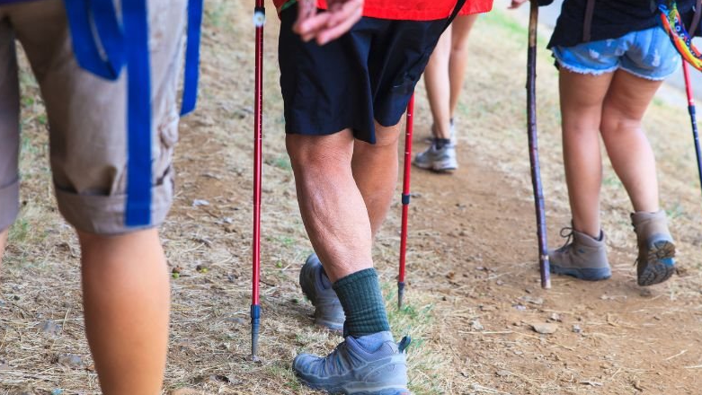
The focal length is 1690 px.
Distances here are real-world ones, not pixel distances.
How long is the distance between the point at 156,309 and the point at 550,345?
337 centimetres

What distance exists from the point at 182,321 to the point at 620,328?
2.16 meters

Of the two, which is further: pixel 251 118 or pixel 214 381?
pixel 251 118

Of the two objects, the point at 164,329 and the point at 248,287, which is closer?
the point at 164,329

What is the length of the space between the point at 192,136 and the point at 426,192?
4.66 ft

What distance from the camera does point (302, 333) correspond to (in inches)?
224

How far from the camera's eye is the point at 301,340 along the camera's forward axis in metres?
5.57

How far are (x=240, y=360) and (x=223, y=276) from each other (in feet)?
4.60

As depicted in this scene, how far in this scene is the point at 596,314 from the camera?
7218 millimetres

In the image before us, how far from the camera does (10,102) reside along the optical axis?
3.03 meters

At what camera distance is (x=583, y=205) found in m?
7.74

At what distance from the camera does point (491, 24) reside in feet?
71.4

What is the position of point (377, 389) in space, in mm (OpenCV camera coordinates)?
(74, 544, 4797)

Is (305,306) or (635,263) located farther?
(635,263)

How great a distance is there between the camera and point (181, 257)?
6790 millimetres

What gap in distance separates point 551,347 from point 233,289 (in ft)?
4.06

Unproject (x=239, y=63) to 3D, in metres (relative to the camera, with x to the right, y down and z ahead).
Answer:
(-0.90, -1.09, 13.67)

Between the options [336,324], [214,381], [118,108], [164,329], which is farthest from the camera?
[336,324]

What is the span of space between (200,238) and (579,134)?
1.76m

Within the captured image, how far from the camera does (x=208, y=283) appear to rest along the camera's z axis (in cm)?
640

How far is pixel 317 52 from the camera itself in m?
4.50

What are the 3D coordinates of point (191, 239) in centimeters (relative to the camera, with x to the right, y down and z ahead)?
(-68, 18, 720)

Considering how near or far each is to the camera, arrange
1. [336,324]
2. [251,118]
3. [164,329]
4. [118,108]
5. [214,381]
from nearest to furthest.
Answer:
1. [118,108]
2. [164,329]
3. [214,381]
4. [336,324]
5. [251,118]
